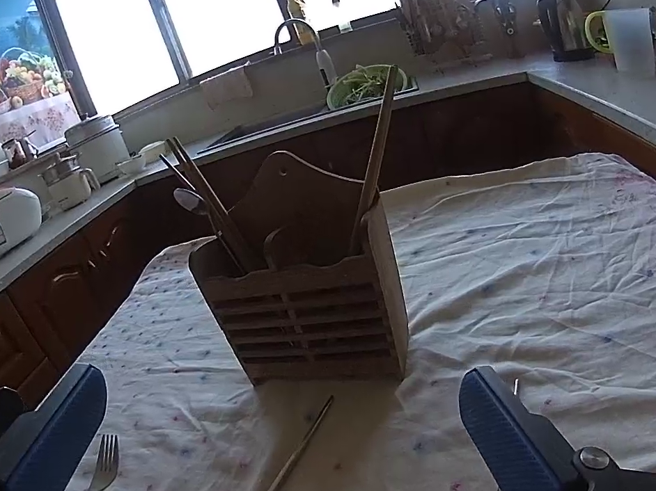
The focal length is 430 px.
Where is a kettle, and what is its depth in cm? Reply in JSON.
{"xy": [558, 12], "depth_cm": 95.8}
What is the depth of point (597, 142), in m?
0.67
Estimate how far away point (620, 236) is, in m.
0.35
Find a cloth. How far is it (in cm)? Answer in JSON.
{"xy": [570, 276], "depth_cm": 33.8}
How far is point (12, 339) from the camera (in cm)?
96.5
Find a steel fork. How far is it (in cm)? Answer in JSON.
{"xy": [106, 471], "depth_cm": 32.2}
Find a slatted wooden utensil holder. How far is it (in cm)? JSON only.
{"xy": [326, 314], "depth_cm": 31.4}
